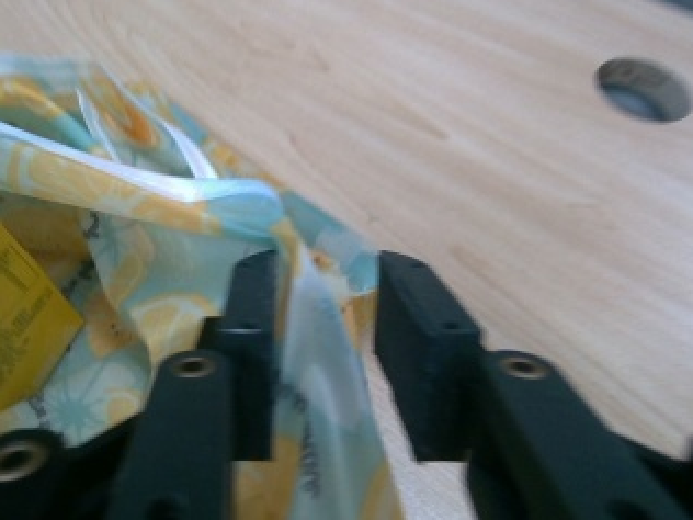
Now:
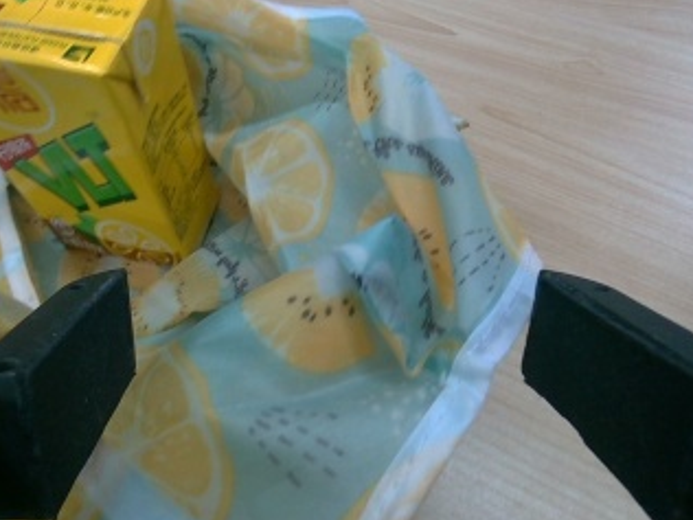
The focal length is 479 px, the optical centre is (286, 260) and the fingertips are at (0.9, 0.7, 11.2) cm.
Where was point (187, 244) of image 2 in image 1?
[1, 400]
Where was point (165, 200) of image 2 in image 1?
out of view
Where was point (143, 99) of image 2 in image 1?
out of view
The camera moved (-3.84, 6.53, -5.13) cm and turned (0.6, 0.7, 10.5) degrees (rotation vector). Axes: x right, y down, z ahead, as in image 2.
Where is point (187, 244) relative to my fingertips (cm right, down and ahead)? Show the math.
Same point in image 1: (1, 400)
Lens distortion: small
Without the rotation = (1, 400) rotated by (-0.6, -0.7, -10.5) degrees = (23, 457)
Disparity in y = 457 - 244 = 213 px
Pixels from centre = 457 - 260 = 197 px
Depth = (focal length · move down - pixels from centre · move ahead) / disparity = (479 · 6.53 - 197 · (-5.13)) / 213 = (3127.87 - (-1010.61)) / 213 = 4138.48 / 213 = 19.4 cm
Right of the camera = (x - centre x) · depth / focal length = (187 - 286) · 19.4 / 479 = -4.0 cm
Down from the camera = (y - centre y) · depth / focal length = (244 - 260) · 19.4 / 479 = -0.6 cm
From the fingertips = (right, down, depth) - fingertips = (-4.0, -0.6, 19.4) - (0.9, 0.7, 11.2) = (-4.9, -1.3, 8.2) cm
Between the fingers? no
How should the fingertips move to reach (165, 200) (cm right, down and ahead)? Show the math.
Same point in image 1: out of view, so can't triangulate
Depth by eye ≈ 16.6 cm
Right of the camera = (x - centre x) · depth / focal length = (165 - 286) · 16.6 / 479 = -4.2 cm
Down from the camera = (y - centre y) · depth / focal length = (200 - 260) · 16.6 / 479 = -2.1 cm
From the fingertips = (right, down, depth) - fingertips = (-4.2, -2.1, 16.6) - (0.9, 0.7, 11.2) = (-5.1, -2.8, 5.4) cm
Between the fingers? no
